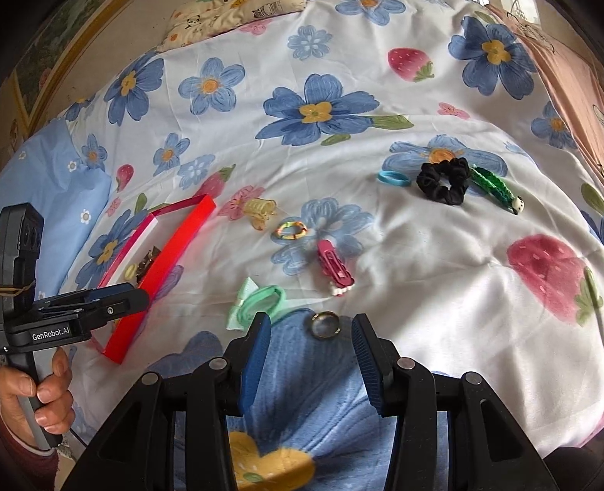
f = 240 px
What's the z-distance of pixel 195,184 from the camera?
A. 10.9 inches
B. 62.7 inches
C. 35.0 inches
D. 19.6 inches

D. 19.6 inches

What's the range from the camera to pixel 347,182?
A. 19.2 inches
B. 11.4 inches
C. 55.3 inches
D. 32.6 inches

B. 11.4 inches

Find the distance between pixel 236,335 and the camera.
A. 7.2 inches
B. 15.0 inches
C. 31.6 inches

A. 7.2 inches

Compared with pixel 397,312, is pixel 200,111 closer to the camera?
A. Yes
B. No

B. No

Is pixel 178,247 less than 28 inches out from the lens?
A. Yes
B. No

A. Yes

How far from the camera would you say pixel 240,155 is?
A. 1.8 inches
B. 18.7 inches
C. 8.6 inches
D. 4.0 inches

B. 18.7 inches

